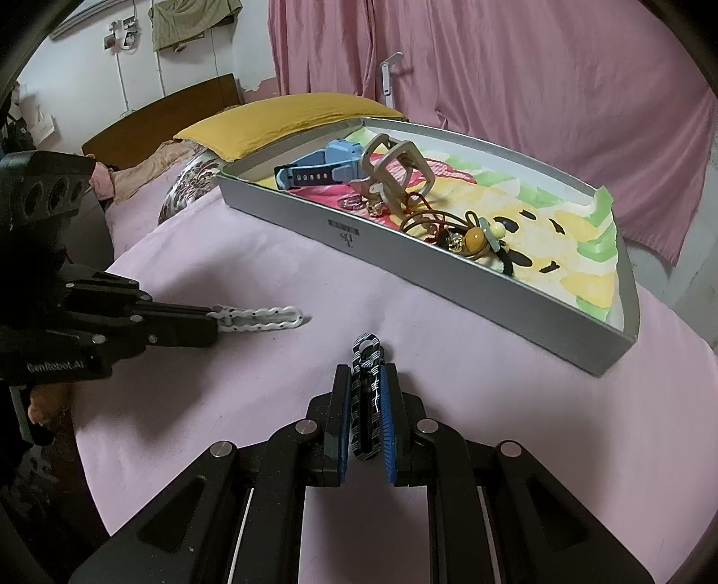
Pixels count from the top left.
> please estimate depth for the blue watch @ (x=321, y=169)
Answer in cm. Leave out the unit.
21.1
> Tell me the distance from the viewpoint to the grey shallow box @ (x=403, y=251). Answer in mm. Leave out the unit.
145
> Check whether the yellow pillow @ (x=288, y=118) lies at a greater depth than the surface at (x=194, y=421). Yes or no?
yes
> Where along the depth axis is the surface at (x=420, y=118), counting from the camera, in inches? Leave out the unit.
44.8
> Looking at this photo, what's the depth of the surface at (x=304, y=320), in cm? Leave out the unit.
15.2
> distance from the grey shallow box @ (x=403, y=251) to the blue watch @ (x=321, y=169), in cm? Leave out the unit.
12.0
